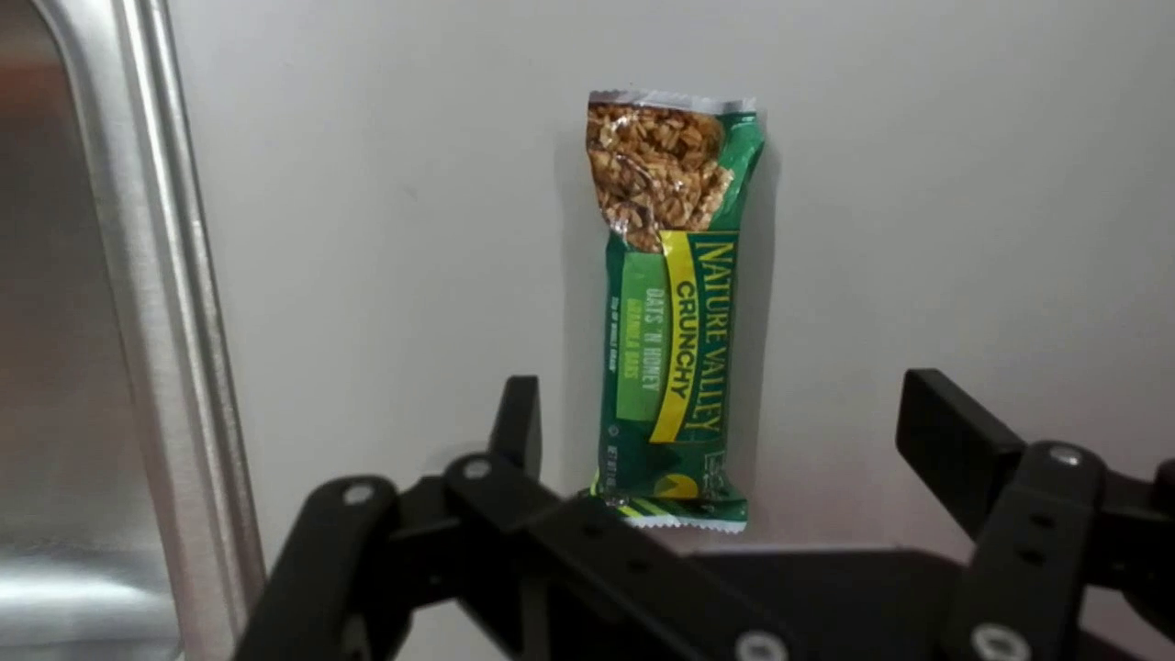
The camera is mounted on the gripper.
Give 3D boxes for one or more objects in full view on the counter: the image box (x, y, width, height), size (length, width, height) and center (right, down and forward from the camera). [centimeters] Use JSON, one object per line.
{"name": "green granola bar", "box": [587, 92, 177, 440], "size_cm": [13.8, 5.2, 2.7], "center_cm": [2.8, -0.4, 21.5]}

